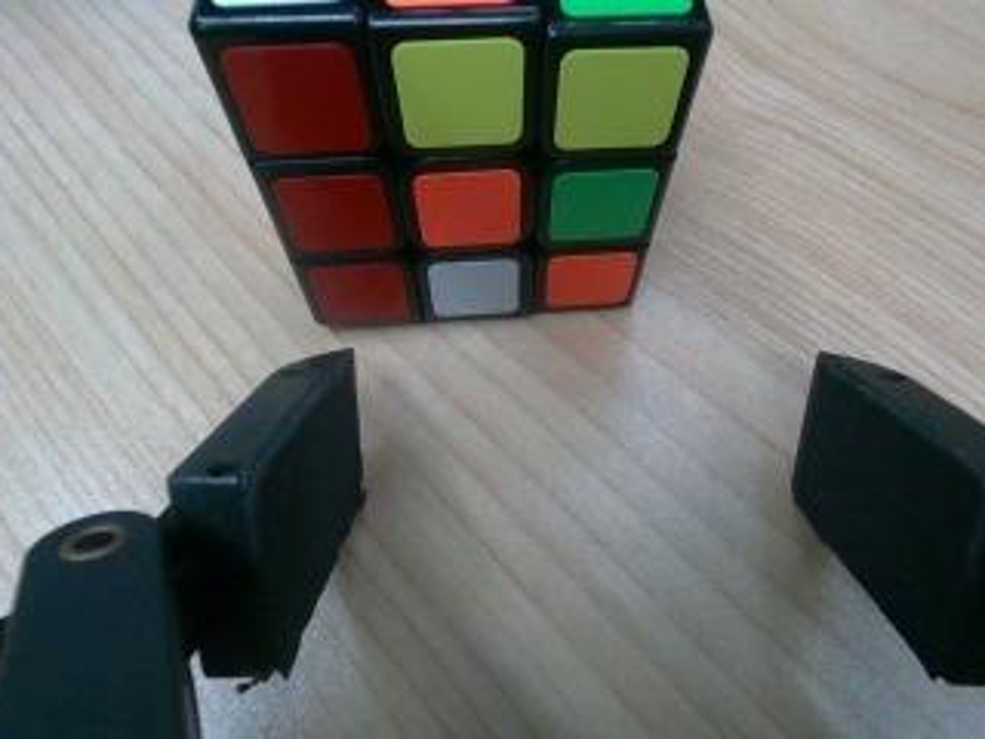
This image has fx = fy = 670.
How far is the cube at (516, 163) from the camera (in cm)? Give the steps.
Actual size ~ 4.8 cm
Opposite edges: (247, 163), (672, 163)
Size in pixels = 672 - 247 = 425 px
Distance from the camera = focal length * actual size / size in pixels = 670 * 4.8 / 425 = 7.6 cm
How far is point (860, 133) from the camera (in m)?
0.142
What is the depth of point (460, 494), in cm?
10.4
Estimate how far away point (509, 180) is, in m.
0.079
